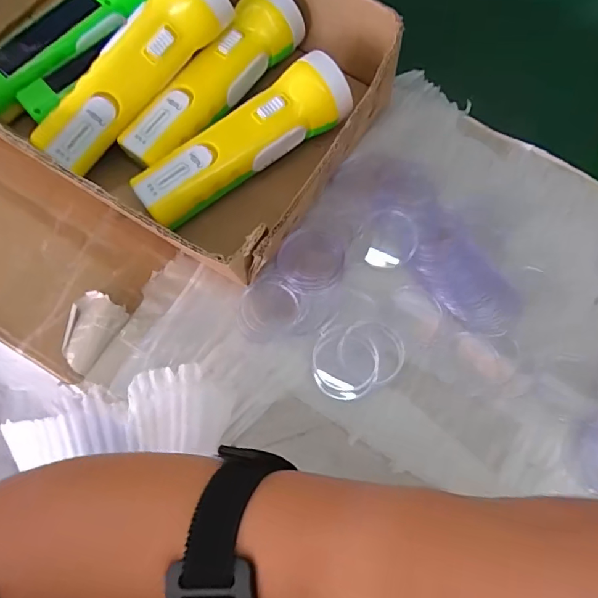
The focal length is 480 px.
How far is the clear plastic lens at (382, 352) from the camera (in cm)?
33.2
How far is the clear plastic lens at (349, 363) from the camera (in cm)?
32.9
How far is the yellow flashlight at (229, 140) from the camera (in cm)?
34.7
